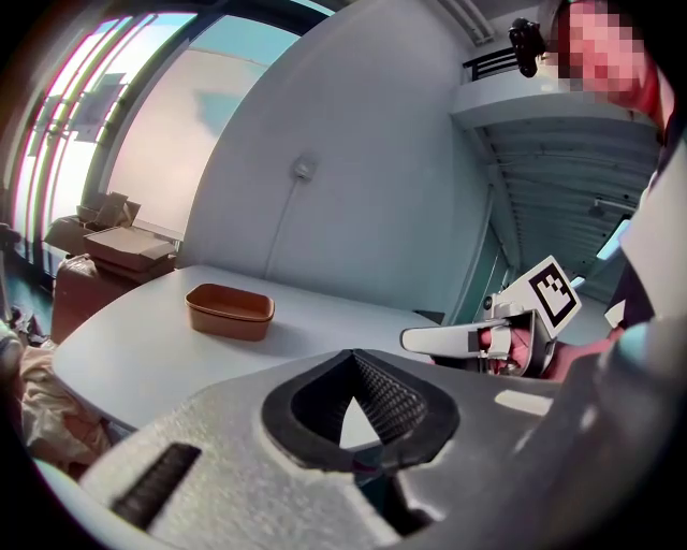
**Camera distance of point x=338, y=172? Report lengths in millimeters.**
687

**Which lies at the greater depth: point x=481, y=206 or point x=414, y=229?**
point x=481, y=206

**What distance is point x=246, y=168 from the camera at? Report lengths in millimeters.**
514

